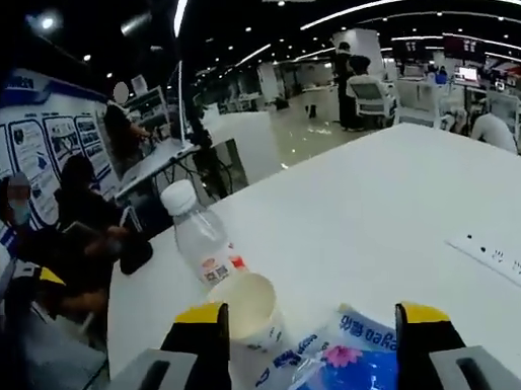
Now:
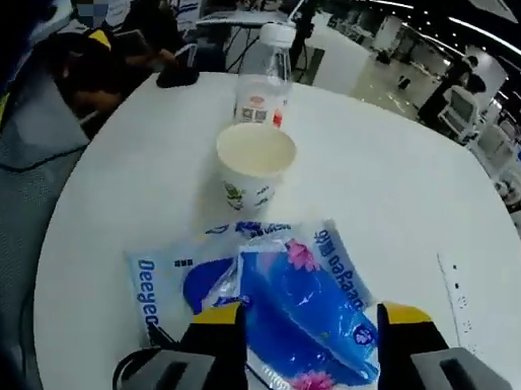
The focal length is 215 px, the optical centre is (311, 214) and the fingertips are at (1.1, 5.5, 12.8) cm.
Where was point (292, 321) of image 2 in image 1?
out of view
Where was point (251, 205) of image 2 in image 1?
[273, 343]
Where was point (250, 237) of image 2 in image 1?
[291, 368]
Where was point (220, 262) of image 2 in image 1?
out of view
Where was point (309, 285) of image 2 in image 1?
[365, 371]
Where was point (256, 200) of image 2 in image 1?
[273, 339]
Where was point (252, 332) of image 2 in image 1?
out of view
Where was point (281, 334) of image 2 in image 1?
out of view
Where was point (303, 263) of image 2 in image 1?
[347, 360]
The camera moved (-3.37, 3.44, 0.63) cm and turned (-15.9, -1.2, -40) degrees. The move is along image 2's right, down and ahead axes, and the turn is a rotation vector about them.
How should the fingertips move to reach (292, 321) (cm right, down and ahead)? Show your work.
Match in image 1: out of view, so can't triangulate
Estimated depth ≈ 14.2 cm
Right of the camera ≈ -1.4 cm
Down from the camera ≈ 7.9 cm
From the fingertips = (right, down, depth) − fingertips = (-1.4, 7.9, 14.2) − (1.1, 5.5, 12.8) = (-2.5, 2.4, 1.4) cm
If I closed now, would that point be between the fingertips? no
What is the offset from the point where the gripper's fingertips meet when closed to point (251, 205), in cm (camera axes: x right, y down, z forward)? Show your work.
Match in image 1: (273, 343)
Lens distortion: too large to triangulate
Estimated depth ≈ 20.0 cm
Right of the camera = (x − centre x) × depth / focal length = (251 − 311) × 20.0 / 215 = -5.6 cm
Down from the camera = (y − centre y) × depth / focal length = (205 − 214) × 20.0 / 215 = -0.8 cm
From the fingertips = (right, down, depth) − fingertips = (-5.6, -0.8, 20.0) − (1.1, 5.5, 12.8) = (-6.7, -6.3, 7.2) cm
If I closed now, would that point be between the fingertips? no
